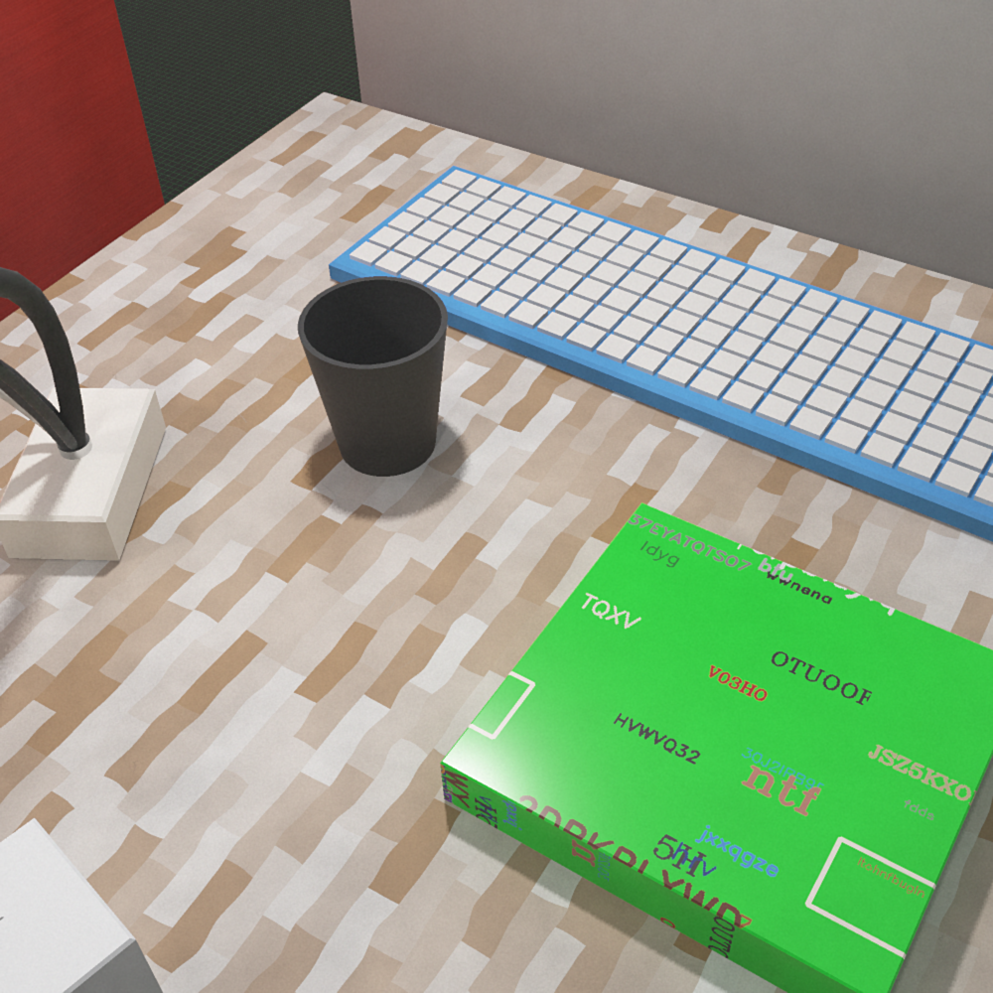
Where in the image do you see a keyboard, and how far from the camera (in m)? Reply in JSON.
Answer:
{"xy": [705, 340], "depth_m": 0.691}

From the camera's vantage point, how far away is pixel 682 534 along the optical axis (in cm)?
57.6

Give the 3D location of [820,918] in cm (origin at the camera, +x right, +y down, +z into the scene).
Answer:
(11.4, 14.8, 44.6)

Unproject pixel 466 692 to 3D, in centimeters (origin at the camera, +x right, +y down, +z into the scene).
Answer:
(-1.3, 8.6, 55.2)

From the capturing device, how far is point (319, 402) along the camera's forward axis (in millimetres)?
690

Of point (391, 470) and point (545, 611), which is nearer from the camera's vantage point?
point (545, 611)

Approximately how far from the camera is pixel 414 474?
2.129 ft

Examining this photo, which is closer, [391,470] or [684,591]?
[684,591]

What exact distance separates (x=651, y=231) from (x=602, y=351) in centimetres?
12.3

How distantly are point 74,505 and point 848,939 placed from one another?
0.387 m

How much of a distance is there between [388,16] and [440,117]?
0.267ft

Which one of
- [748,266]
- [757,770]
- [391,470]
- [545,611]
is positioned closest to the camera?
[757,770]

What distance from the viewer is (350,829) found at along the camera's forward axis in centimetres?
50.7

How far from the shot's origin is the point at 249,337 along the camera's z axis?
73.2cm

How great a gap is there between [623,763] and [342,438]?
23.3cm

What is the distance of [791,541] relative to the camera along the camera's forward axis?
0.609 metres

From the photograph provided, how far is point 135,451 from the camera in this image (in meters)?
0.630

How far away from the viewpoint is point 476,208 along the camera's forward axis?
0.792 metres
